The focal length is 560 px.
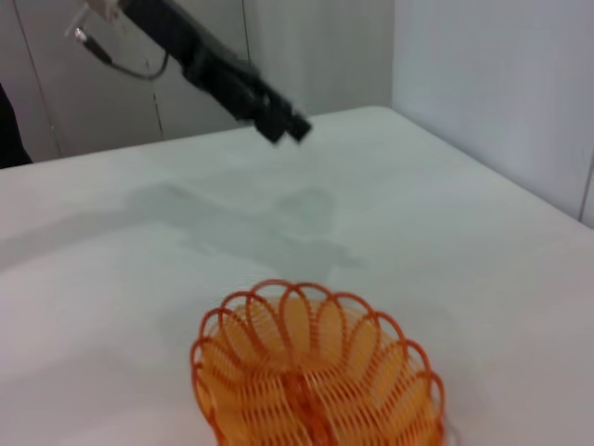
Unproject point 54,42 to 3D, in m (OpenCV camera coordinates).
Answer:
(-0.717, -0.525, 1.634)

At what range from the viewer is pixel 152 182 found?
69.1 cm

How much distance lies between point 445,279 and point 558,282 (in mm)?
97

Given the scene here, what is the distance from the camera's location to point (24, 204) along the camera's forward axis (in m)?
0.649

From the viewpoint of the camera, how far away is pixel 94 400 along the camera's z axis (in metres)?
0.395

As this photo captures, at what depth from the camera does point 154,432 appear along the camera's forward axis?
0.370 meters

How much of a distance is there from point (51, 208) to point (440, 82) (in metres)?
0.521

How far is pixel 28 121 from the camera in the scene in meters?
1.755

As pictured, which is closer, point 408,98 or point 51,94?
point 408,98

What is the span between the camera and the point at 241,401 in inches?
14.04

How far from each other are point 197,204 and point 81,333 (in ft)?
0.722

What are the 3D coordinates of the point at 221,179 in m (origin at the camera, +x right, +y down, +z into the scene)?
(-0.101, -0.056, 0.694)

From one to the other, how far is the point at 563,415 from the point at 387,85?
665 millimetres

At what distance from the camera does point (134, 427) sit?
1.229ft

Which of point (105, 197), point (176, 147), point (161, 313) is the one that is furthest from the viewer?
point (176, 147)

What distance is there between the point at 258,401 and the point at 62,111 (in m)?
1.625

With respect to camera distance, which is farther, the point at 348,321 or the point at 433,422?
the point at 348,321

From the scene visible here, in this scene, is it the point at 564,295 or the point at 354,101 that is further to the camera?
the point at 354,101

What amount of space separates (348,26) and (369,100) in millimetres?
145

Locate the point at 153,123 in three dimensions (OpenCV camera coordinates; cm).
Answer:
(-47.4, -32.2, 178.7)

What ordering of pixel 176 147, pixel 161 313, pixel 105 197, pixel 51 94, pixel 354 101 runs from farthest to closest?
pixel 51 94
pixel 354 101
pixel 176 147
pixel 105 197
pixel 161 313

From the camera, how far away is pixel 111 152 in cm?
77.3

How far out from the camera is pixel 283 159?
74.3cm
